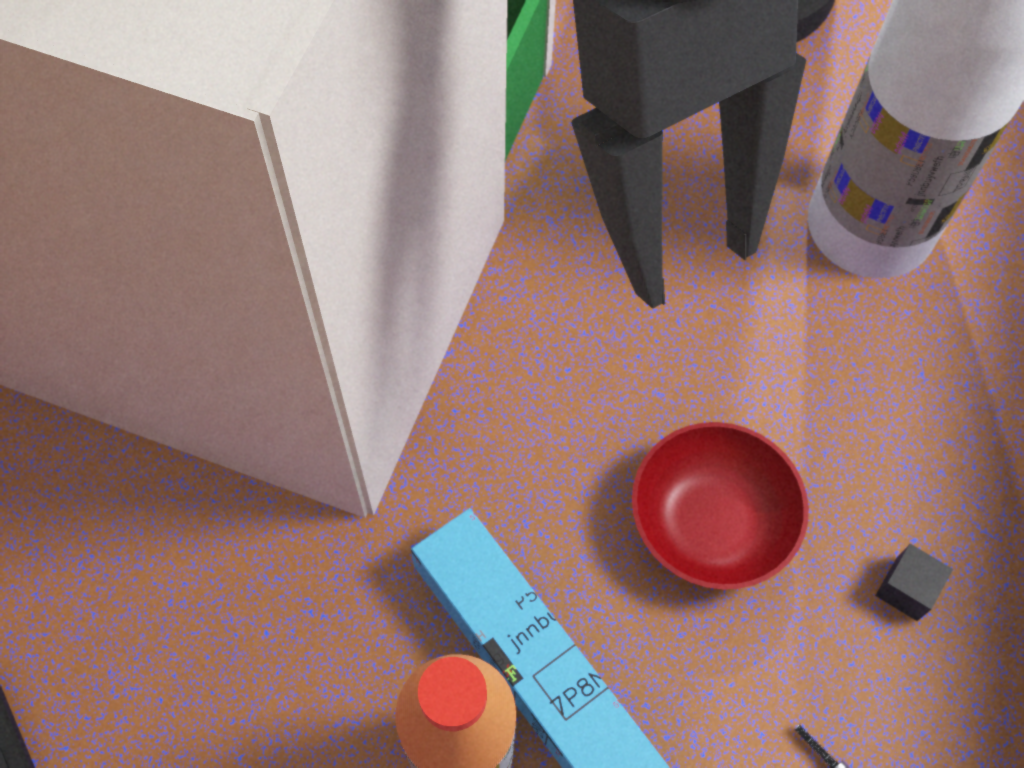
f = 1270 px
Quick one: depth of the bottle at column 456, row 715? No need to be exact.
About 55 centimetres.

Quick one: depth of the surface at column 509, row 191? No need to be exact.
About 88 centimetres.

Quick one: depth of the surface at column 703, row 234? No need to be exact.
About 86 centimetres.

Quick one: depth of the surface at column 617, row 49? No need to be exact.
About 48 centimetres.

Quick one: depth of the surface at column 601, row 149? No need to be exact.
About 51 centimetres.

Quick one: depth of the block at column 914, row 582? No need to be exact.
About 73 centimetres.

